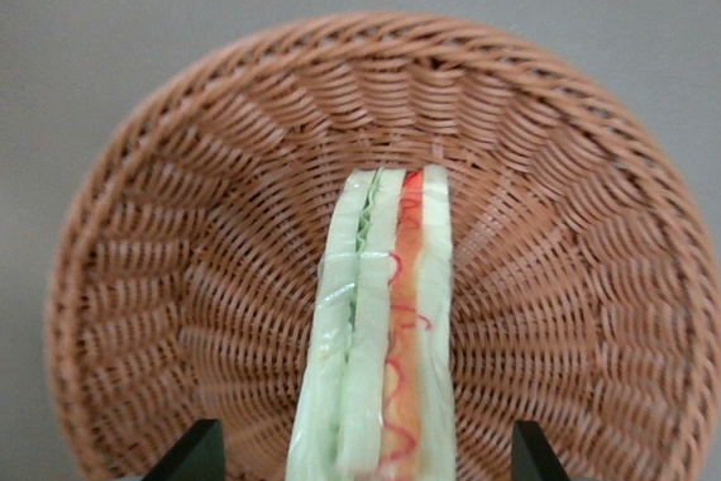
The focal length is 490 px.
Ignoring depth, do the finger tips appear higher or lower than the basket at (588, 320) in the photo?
lower
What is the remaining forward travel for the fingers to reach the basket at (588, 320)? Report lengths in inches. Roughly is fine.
around 3 inches
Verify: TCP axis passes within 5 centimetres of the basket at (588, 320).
no
